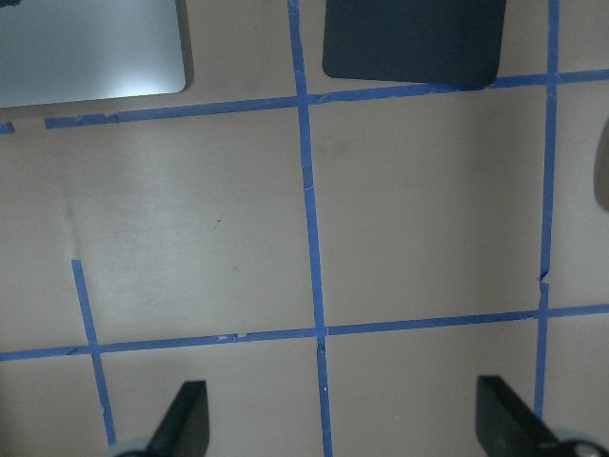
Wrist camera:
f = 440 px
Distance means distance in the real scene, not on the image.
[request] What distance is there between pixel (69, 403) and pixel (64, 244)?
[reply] around 7.3 inches
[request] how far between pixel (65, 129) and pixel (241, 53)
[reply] around 7.3 inches
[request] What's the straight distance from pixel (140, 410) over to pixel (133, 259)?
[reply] around 7.0 inches
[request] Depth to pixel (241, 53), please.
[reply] around 16.2 inches
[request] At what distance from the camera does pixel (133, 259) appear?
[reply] around 17.9 inches
